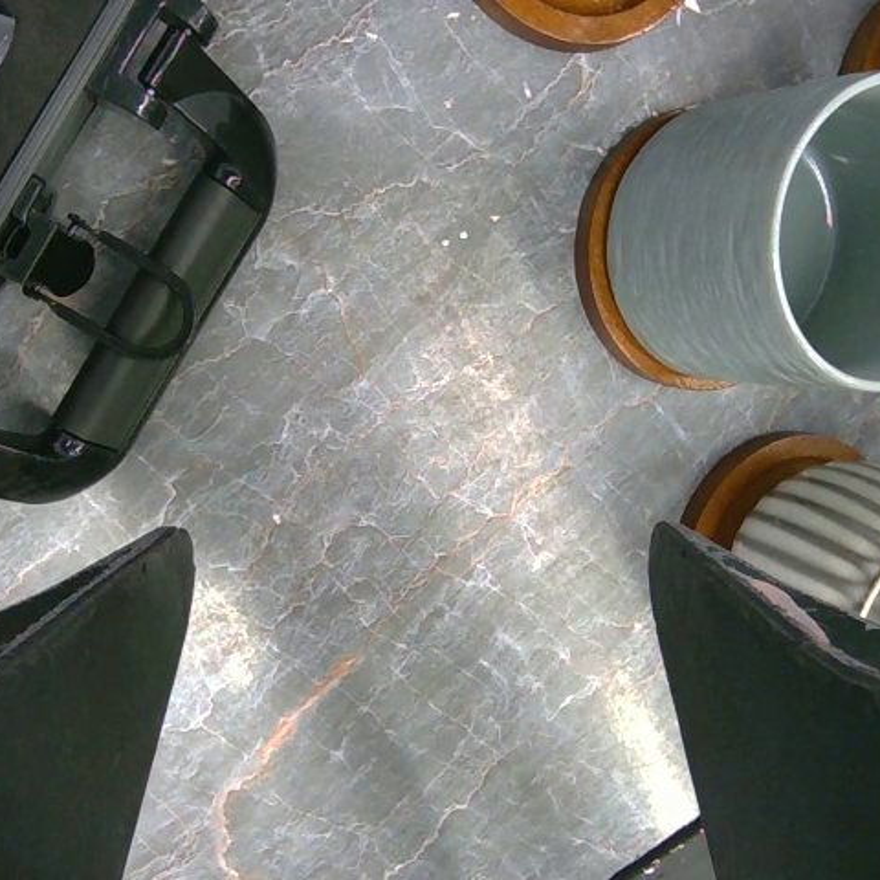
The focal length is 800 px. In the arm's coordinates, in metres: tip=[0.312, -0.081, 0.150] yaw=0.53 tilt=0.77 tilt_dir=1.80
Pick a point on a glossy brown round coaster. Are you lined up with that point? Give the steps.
Glossy brown round coaster: at (594, 288)
Spot straight below the gripper: (313, 435)
Offset right in the picture ~ 0.105 m
Offset up in the picture ~ 0.051 m
Picture right, in the arm's axes = (cos(yaw), sin(yaw)) = (cos(0.53), sin(0.53)) = (0.863, 0.506)
Picture up, in the arm's axes = (-sin(yaw), cos(yaw)) = (-0.506, 0.863)
Move = offset right * picture right + offset up * picture up = 0.105 * (0.863, 0.506) + 0.051 * (-0.506, 0.863) = (0.065, 0.097) m
New position = tip + move = (0.312, -0.081) + (0.065, 0.097) = (0.377, 0.016) m
Distance to move = sqrt(0.065**2 + 0.097**2) = 0.117 m
Lined up (within 0.02 m)? 0.117 >= 0.02, so no
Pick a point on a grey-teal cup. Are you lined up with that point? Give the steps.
Grey-teal cup: at (816, 220)
Spot straight below the gripper: (313, 435)
Offset right in the picture ~ 0.196 m
Offset up in the picture ~ 0.078 m
Picture right, in the arm's axes = (cos(yaw), sin(yaw)) = (cos(0.53), sin(0.53)) = (0.863, 0.506)
Picture up, in the arm's axes = (-sin(yaw), cos(yaw)) = (-0.506, 0.863)
Move = offset right * picture right + offset up * picture up = 0.196 * (0.863, 0.506) + 0.078 * (-0.506, 0.863) = (0.130, 0.166) m
New position = tip + move = (0.312, -0.081) + (0.130, 0.166) = (0.442, 0.085) m
Distance to move = sqrt(0.130**2 + 0.166**2) = 0.211 m
Lined up (within 0.02 m)? 0.211 >= 0.02, so no
